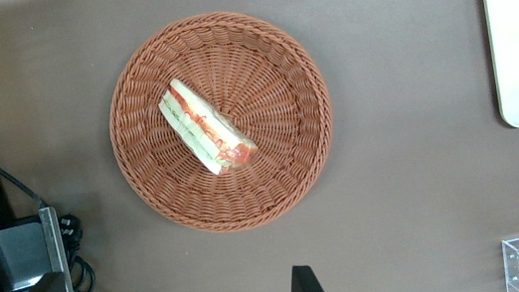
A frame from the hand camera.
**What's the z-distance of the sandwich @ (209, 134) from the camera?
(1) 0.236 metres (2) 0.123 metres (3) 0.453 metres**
(3) 0.453 metres

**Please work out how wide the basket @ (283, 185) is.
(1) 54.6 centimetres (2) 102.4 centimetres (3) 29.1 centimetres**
(3) 29.1 centimetres

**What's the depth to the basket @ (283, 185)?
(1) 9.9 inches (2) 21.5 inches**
(2) 21.5 inches

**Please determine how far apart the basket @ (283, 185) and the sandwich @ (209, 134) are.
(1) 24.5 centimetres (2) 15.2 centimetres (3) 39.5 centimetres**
(2) 15.2 centimetres

